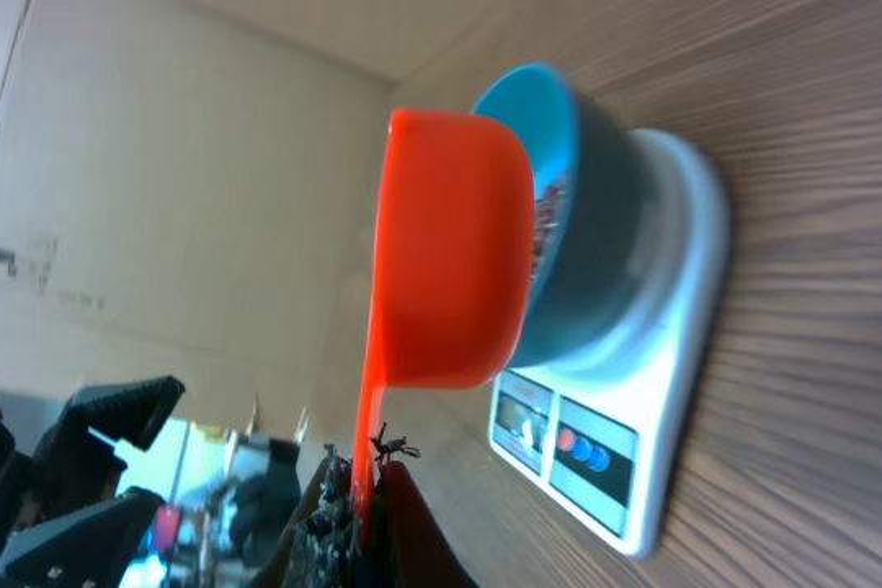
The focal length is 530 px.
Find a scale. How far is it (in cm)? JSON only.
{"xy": [587, 409], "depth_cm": 29.4}
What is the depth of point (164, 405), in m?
0.388
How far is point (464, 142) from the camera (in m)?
0.101
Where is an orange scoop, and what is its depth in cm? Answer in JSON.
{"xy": [456, 190], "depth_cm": 9.8}
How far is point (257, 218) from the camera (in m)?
1.027
